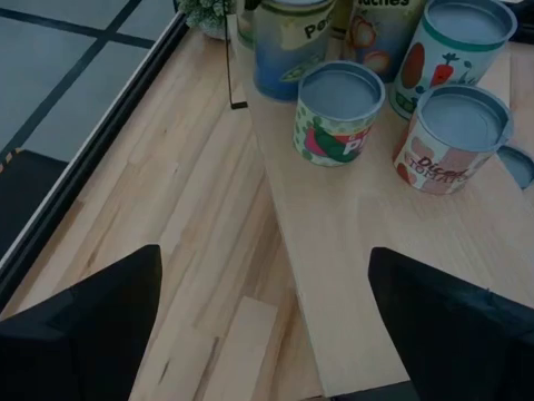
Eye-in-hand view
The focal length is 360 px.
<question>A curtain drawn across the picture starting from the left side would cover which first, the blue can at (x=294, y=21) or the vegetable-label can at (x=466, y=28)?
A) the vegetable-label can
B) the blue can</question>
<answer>B) the blue can</answer>
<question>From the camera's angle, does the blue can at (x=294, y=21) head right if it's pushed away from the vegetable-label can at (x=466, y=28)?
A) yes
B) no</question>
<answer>B) no</answer>
